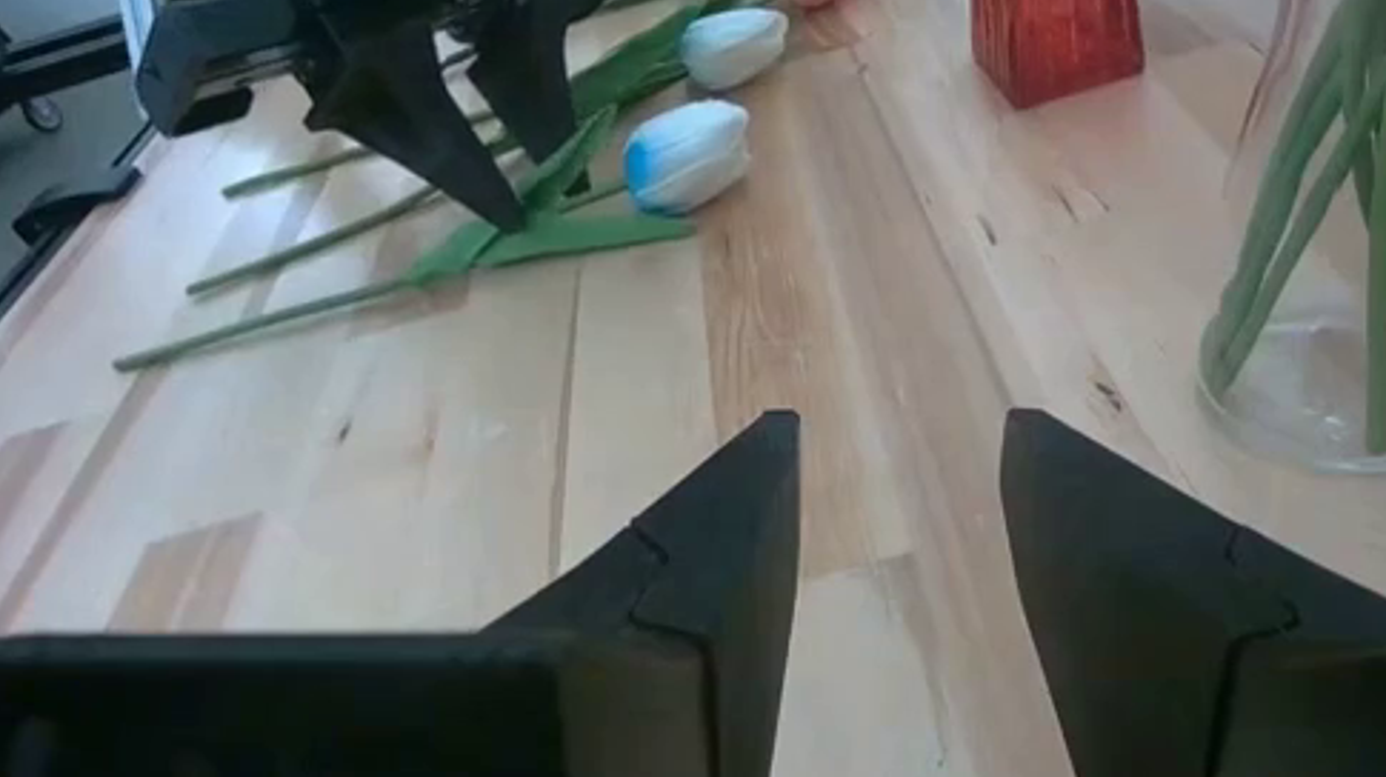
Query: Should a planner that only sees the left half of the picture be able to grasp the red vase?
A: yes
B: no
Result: B
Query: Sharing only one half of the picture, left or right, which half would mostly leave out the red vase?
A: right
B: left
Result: B
